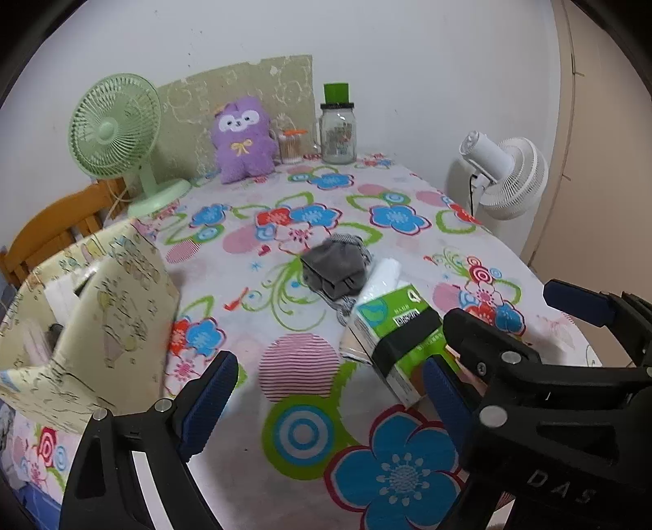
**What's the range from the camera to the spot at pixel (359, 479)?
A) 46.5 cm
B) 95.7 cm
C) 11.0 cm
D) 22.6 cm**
C

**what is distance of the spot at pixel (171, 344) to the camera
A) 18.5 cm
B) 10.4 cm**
A

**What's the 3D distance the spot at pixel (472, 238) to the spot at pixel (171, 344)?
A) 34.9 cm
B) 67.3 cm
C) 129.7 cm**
A

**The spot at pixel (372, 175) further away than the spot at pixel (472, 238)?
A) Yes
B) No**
A

